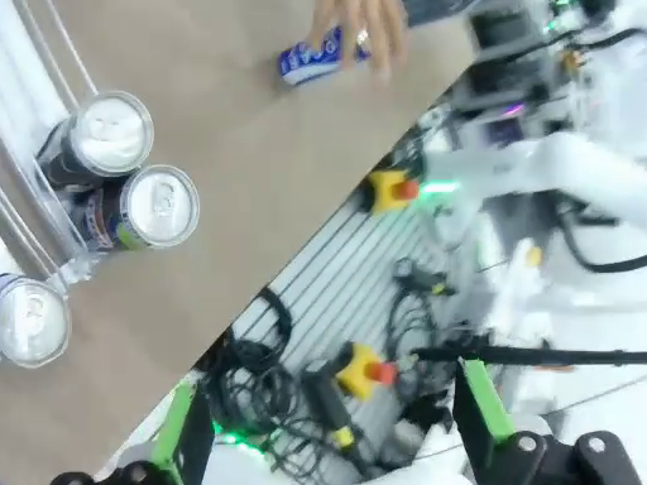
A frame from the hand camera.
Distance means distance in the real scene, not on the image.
how far apart the spot at pixel (345, 245) and the spot at pixel (568, 475)
Answer: 76.9 centimeters
Depth reading at the blue can at (319, 57)?
Answer: 49.9 centimeters
Which is further into the scene, the spot at pixel (568, 475) or the spot at pixel (123, 299)?
Answer: the spot at pixel (123, 299)
How far from the camera would you say the spot at pixel (25, 438) is?
Answer: 32.5 centimeters
